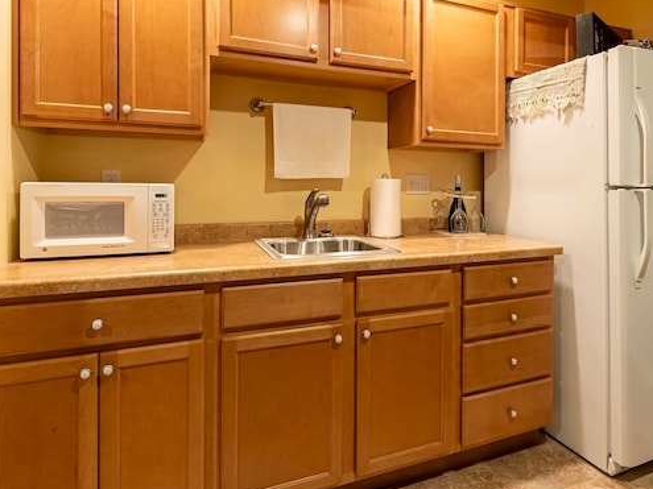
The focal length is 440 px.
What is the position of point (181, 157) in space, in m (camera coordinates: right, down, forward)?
(-0.64, -0.39, 1.99)

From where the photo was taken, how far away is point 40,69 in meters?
1.51

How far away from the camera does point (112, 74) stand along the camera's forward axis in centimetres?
158

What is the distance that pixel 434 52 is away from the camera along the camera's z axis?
2.04 meters

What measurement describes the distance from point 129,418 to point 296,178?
4.11 ft

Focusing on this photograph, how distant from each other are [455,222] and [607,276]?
808 mm

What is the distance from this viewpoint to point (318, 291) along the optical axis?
1.52 meters

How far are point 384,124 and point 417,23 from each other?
0.51 metres

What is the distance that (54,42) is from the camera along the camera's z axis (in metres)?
1.52

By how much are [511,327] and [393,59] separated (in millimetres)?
1286

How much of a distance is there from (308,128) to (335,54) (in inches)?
15.4

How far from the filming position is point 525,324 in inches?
73.6

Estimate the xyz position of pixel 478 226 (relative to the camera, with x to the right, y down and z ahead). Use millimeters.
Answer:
(867, -105, 2463)

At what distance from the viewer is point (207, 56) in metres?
1.70

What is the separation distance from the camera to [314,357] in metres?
1.53

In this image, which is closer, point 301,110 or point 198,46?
point 198,46

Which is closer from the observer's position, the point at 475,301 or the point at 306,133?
the point at 475,301

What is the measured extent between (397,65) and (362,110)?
0.36m

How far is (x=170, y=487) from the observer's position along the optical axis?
1.39m

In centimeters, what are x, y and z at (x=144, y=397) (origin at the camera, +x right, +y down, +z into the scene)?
(-54, 46, 136)

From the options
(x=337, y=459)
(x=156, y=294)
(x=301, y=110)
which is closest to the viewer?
(x=156, y=294)

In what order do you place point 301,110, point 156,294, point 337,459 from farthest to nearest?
1. point 301,110
2. point 337,459
3. point 156,294

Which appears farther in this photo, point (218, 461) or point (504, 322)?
point (504, 322)
